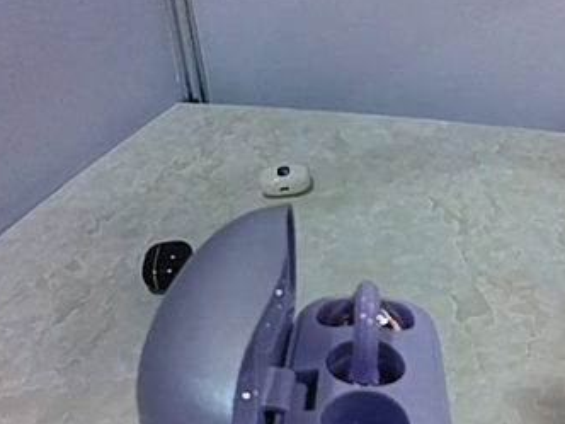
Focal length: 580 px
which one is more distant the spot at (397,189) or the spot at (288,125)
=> the spot at (288,125)
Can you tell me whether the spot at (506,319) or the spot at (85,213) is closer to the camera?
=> the spot at (506,319)
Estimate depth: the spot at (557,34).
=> around 63.8 centimetres
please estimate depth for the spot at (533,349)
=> around 37.2 centimetres
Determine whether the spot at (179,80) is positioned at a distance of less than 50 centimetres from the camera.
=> no
